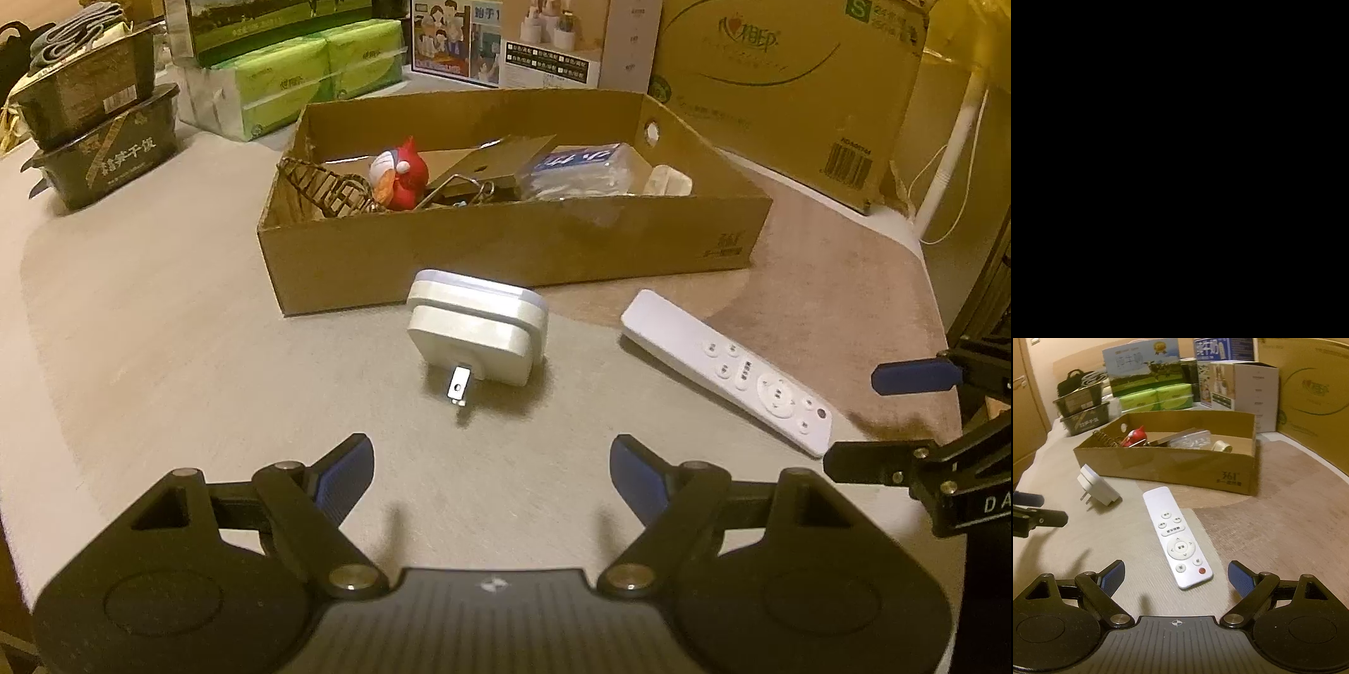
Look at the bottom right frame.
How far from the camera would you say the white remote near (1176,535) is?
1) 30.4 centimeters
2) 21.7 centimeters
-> 2
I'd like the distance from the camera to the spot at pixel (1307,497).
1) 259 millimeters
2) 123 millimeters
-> 1
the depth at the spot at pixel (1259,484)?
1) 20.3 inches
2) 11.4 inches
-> 2
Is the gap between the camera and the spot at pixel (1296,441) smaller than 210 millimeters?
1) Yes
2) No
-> 2
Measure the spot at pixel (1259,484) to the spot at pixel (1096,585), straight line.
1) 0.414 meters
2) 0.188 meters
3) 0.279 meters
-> 3
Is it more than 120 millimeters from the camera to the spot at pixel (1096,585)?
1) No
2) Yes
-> 1
